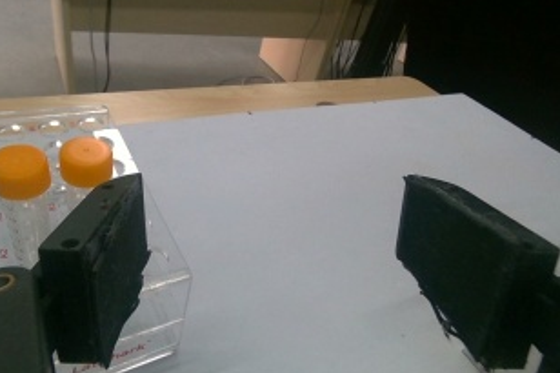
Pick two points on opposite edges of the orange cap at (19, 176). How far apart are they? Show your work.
Actual size ~ 2.2 cm
Edges: (19, 144), (19, 199)
Size in pixels = 199 - 144 = 55 px
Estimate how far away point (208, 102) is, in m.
0.497
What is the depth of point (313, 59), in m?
1.867
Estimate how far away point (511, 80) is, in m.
1.103
